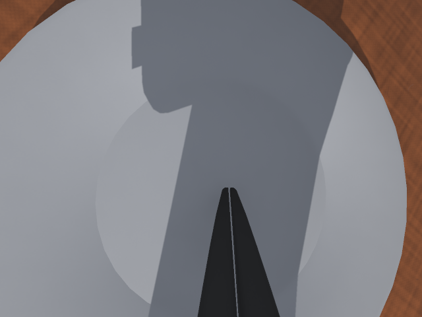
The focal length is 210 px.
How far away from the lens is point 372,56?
0.166 meters

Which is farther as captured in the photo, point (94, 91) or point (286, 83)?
point (286, 83)

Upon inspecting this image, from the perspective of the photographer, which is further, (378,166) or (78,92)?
(378,166)

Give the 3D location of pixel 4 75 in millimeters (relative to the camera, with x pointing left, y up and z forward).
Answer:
(91, 36, 93)

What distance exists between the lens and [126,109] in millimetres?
116

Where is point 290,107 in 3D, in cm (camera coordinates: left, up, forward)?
(-5.3, 3.5, 14.1)

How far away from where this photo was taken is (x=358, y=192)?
0.144 meters

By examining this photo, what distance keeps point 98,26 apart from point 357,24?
18.4cm

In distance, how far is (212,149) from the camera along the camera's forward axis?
0.418ft

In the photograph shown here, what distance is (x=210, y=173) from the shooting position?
4.98 inches

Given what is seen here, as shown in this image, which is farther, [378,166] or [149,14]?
[378,166]

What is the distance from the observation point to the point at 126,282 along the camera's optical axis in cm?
11.3

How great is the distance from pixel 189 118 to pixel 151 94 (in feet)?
0.081

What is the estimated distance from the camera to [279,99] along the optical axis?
0.139 m

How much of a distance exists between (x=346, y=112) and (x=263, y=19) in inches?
3.17

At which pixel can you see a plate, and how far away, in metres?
(163, 149), 0.121 metres

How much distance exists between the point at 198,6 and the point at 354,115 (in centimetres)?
12.1

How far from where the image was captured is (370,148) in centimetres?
14.4
